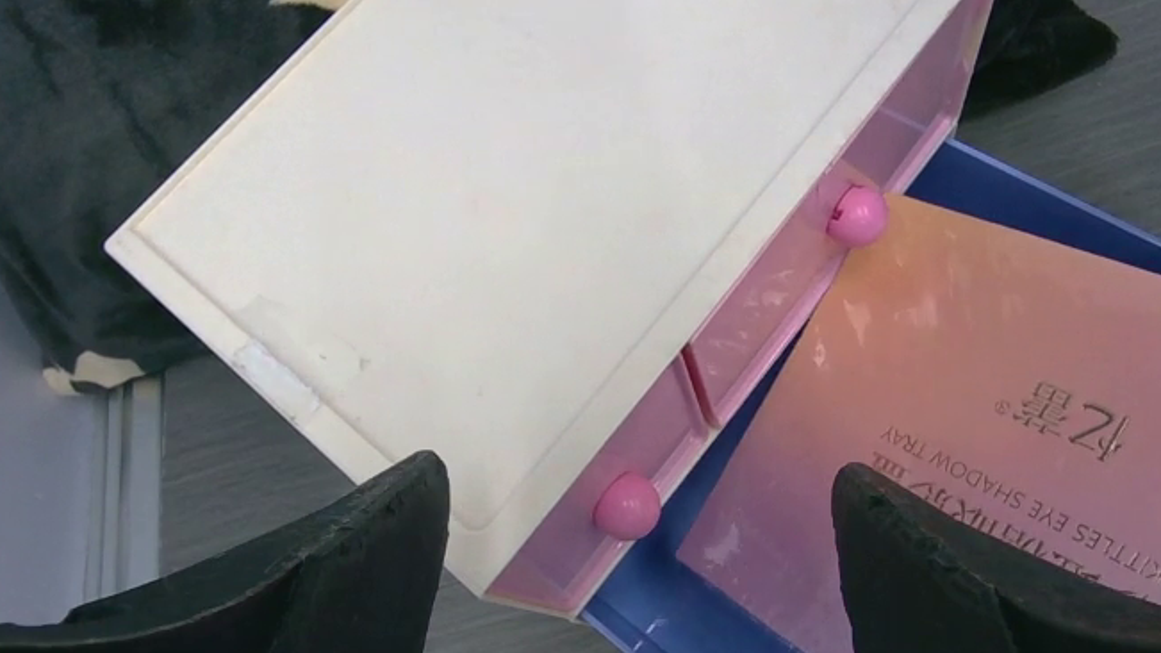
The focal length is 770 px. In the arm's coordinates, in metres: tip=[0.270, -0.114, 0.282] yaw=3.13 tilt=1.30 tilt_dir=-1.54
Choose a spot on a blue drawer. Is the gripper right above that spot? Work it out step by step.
Blue drawer: pixel (676, 605)
Spot straight below the gripper: (716, 612)
Offset right in the picture ≈ -0.017 m
Offset up in the picture ≈ 0.004 m
Picture right, in the arm's axes = (cos(yaw), sin(yaw)) = (cos(3.13), sin(3.13)) = (-1.000, 0.012)
Picture up, in the arm's axes = (-sin(yaw), cos(yaw)) = (-0.012, -1.000)
Move = offset right * picture right + offset up * picture up = -0.017 * (-1.000, 0.012) + 0.004 * (-0.012, -1.000) = (0.017, -0.004) m
Goal = tip + move = (0.270, -0.114) + (0.017, -0.004) = (0.287, -0.118) m
Length of the move = sqrt(0.017^2 + (-0.004)^2) = 0.017 m
Lined up (within 0.02 m)? 0.017 < 0.02, so yes
